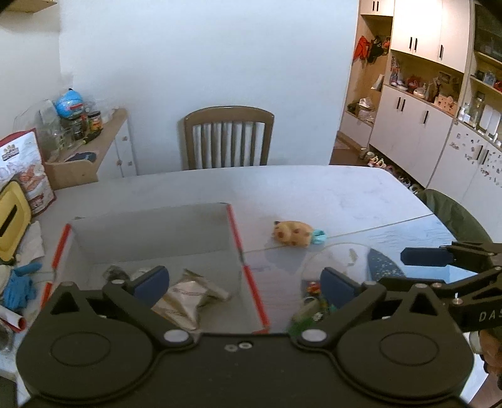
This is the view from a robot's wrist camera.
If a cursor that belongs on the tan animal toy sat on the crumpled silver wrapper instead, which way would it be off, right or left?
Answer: Left.
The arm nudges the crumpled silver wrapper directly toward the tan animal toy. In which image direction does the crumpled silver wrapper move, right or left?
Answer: Right.
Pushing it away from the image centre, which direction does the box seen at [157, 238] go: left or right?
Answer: Left.
